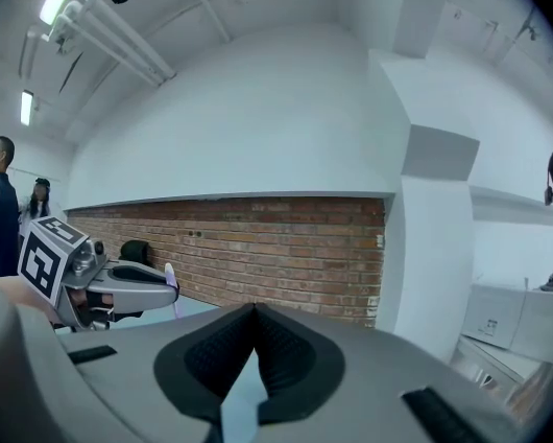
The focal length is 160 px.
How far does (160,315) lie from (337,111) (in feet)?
4.486

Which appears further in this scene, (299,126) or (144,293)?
(299,126)

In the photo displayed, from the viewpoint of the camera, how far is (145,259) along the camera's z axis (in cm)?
94.1

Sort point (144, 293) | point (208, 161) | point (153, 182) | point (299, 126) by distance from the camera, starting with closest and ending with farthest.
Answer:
point (144, 293) < point (299, 126) < point (208, 161) < point (153, 182)

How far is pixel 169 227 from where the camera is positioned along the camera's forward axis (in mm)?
978

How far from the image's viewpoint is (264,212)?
84.5 cm

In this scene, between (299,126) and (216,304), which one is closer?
(299,126)

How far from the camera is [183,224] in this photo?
3.126 feet

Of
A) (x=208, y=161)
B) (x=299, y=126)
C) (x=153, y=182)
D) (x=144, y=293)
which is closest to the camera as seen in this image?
(x=144, y=293)

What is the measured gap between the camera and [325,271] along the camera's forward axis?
0.753 metres

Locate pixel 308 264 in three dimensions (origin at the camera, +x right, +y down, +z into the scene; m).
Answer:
(0.161, 0.216, 0.773)

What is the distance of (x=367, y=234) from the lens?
0.726 metres

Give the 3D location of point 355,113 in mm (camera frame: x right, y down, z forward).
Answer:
(390, -516, 644)

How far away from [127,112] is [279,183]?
2196mm

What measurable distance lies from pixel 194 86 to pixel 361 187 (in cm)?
139.3

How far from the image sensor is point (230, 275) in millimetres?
850

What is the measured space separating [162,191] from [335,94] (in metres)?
1.169

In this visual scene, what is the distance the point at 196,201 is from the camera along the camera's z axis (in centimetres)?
94.7

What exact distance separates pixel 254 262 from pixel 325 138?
714 mm

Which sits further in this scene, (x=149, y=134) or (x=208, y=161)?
(x=149, y=134)

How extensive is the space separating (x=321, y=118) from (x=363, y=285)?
832 millimetres

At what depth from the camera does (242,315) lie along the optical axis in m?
0.083

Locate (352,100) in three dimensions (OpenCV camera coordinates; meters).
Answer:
(0.393, -0.601, 0.652)
